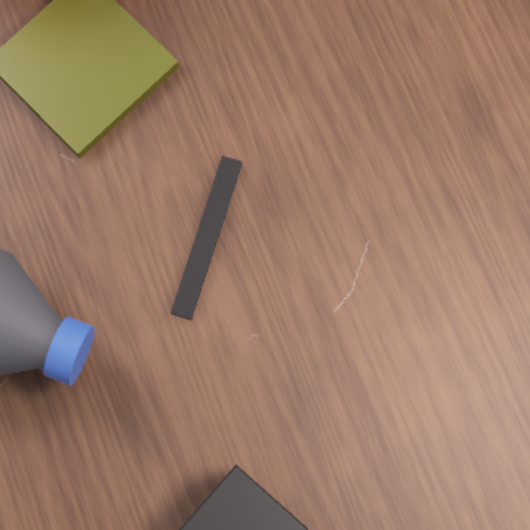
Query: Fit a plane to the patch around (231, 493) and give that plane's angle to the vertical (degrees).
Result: 90°
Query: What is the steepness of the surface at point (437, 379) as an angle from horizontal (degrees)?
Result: 0°
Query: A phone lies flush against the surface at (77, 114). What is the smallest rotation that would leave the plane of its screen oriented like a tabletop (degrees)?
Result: 0°
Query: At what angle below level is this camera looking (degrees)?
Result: 78°
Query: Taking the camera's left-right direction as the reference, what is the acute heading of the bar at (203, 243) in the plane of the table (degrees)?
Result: 73°
